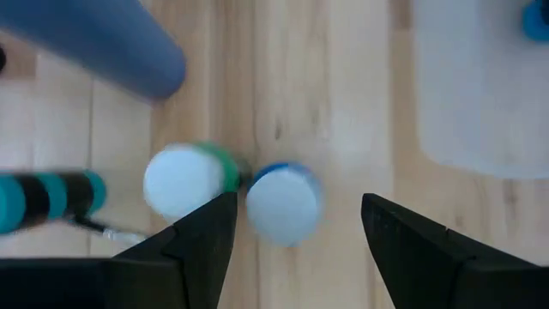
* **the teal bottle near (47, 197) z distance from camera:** 5.8 inches
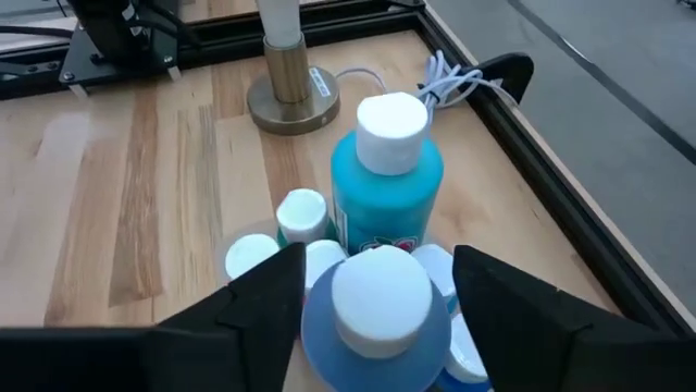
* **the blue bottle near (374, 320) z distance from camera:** 3.6 inches
